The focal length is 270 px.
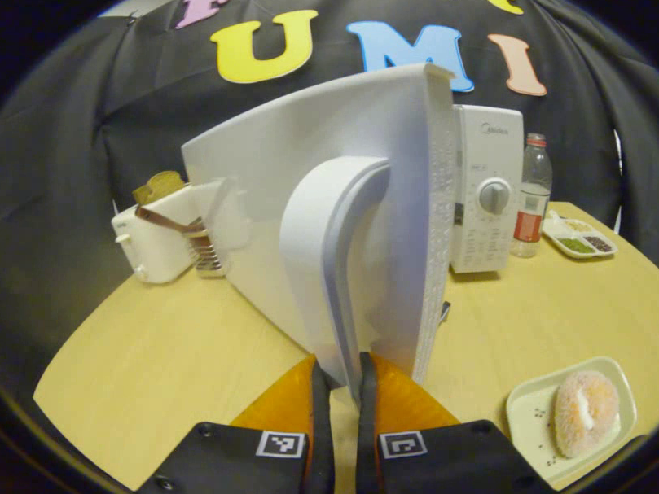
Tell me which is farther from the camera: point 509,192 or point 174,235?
point 174,235

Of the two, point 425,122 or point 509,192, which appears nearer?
point 425,122

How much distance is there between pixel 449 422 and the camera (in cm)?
6.8

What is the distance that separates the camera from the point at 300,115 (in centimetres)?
10.7

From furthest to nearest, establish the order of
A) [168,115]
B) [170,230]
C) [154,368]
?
[168,115] → [170,230] → [154,368]

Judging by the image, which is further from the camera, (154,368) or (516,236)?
(516,236)

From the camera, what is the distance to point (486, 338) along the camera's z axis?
0.237 m

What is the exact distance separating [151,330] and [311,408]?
1.200 feet

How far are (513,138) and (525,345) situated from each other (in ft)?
0.907

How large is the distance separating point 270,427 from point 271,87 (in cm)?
86.6

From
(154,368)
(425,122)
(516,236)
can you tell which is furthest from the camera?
(516,236)

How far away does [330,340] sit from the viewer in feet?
0.317

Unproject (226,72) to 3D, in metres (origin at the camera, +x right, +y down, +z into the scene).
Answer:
(-0.341, -0.637, 0.602)

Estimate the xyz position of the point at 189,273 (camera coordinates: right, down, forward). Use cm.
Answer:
(-29.1, 6.0, 48.0)

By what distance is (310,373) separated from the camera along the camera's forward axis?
0.383 ft

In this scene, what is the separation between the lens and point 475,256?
1.041 ft

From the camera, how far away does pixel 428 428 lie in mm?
67

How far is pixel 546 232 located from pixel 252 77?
0.922 meters

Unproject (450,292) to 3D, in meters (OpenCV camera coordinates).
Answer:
(0.166, 0.071, 0.324)

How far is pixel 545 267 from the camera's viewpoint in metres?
0.327

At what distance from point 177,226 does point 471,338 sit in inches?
19.59

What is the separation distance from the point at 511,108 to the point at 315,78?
65.8cm

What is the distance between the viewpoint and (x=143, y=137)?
673mm
